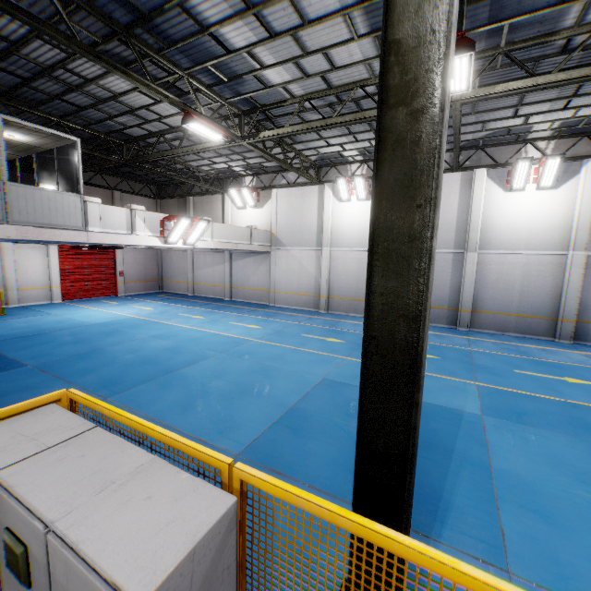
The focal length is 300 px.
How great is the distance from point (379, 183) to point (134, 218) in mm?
12134

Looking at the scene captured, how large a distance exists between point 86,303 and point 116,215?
1163 cm

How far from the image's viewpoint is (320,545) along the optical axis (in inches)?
145

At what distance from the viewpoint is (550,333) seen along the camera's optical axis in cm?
1382

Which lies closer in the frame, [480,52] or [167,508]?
[167,508]

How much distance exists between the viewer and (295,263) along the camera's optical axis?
19766 millimetres

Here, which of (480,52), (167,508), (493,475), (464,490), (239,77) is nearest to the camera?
(167,508)

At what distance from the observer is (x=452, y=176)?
15.0 m

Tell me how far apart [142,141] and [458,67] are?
14641mm

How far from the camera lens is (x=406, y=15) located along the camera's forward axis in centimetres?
190

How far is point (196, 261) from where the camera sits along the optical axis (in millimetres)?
24344

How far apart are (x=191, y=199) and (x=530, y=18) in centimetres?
2180

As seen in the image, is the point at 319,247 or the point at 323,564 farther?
the point at 319,247

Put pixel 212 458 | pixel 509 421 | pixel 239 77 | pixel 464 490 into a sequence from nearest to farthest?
pixel 212 458 < pixel 464 490 < pixel 509 421 < pixel 239 77

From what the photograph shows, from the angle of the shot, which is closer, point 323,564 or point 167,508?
point 167,508

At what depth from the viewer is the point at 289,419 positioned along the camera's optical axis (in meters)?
6.48

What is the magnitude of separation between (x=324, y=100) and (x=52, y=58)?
28.0 ft

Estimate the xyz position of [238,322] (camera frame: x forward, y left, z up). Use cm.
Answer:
(1549, 298, -143)

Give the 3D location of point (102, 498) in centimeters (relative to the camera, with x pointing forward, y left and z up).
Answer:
(164, 107, -112)

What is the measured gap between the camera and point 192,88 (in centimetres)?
948

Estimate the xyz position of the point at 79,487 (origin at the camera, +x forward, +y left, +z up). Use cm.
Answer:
(171, 125, -111)

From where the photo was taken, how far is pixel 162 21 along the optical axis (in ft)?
23.9

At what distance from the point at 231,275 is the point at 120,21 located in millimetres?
16277
